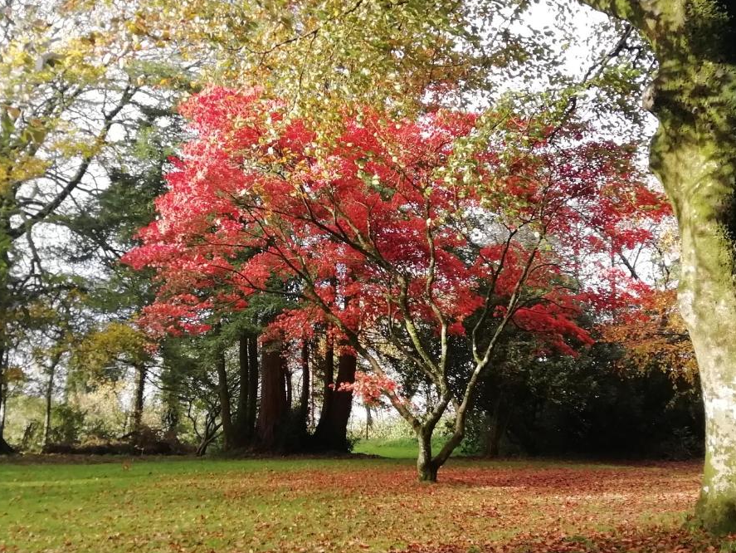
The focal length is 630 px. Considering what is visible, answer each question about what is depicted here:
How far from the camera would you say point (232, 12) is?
797 centimetres

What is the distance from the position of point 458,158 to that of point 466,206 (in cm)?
503

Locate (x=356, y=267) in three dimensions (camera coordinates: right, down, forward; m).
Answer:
(-0.25, -0.19, 13.61)

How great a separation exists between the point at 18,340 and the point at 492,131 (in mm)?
14132

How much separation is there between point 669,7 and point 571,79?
410 cm

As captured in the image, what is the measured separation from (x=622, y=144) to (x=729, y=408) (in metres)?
5.87

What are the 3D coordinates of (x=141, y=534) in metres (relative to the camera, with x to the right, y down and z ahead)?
(-2.45, 2.78, 6.76)

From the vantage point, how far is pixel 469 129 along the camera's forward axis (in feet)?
33.7

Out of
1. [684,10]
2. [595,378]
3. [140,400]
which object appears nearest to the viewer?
[684,10]

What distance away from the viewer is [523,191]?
939cm

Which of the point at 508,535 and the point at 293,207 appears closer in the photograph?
the point at 508,535

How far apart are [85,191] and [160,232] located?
26.8ft

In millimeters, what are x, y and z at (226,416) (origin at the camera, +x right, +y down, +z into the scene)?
(-4406, 4371, 19638)

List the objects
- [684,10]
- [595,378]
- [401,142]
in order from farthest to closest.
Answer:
[595,378] → [401,142] → [684,10]

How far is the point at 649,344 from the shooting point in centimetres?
1494

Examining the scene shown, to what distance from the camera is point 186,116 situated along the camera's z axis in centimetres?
1263

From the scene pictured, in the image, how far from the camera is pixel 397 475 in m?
12.9

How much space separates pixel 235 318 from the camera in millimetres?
17634

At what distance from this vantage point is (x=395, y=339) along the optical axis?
11939 mm

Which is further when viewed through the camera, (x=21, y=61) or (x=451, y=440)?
(x=451, y=440)

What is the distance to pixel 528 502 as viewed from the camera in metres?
8.96

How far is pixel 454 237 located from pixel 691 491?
21.1ft

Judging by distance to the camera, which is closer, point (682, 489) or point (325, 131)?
point (325, 131)
